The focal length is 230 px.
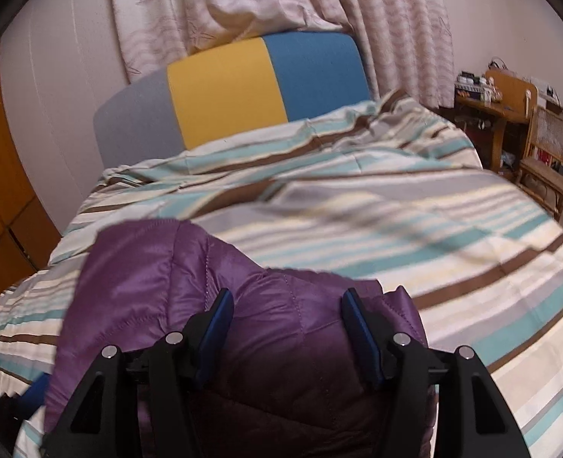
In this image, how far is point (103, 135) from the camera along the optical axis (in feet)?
2.214

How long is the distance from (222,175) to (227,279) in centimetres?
52.8

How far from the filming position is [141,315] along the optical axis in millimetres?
110

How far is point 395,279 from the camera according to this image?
195mm

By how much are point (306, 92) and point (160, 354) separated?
89.9 centimetres

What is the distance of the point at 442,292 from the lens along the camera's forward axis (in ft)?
0.557

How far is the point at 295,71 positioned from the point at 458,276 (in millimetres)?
843

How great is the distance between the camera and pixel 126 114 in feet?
2.195

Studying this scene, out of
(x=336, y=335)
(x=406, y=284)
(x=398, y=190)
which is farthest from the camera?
(x=398, y=190)

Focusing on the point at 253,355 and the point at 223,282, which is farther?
the point at 223,282

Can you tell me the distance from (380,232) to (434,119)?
59.5cm

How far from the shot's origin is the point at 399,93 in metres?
0.635

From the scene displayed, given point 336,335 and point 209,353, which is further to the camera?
point 336,335

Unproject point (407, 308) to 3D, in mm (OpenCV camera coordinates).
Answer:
(66, 41, 104)

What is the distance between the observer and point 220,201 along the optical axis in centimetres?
35.6

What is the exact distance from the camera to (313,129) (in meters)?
0.748

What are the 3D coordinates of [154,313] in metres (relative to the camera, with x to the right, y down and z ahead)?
(-0.072, 0.047, 0.111)

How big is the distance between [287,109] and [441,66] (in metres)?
0.927

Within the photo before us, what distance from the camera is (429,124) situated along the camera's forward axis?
0.550 meters

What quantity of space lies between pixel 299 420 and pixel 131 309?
0.355 ft

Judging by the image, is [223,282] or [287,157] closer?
[223,282]

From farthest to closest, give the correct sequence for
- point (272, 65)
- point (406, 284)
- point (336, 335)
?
point (272, 65) → point (406, 284) → point (336, 335)

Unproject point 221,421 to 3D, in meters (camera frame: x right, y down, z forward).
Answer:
(-0.026, 0.080, 0.071)
